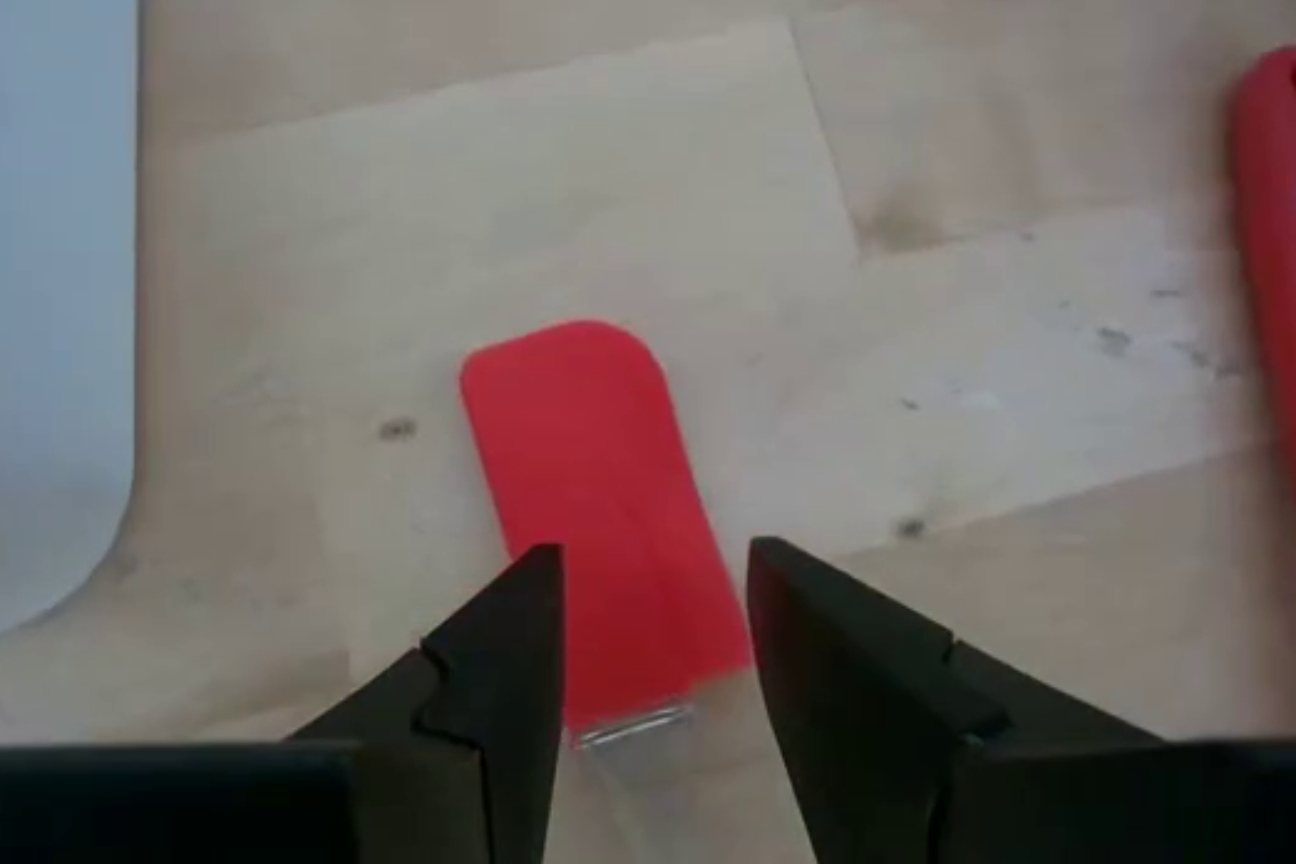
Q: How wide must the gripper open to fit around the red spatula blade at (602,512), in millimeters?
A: Approximately 31 millimeters.
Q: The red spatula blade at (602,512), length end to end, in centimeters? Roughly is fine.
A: Approximately 6 centimeters.
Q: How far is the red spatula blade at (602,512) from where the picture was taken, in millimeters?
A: Approximately 126 millimeters.
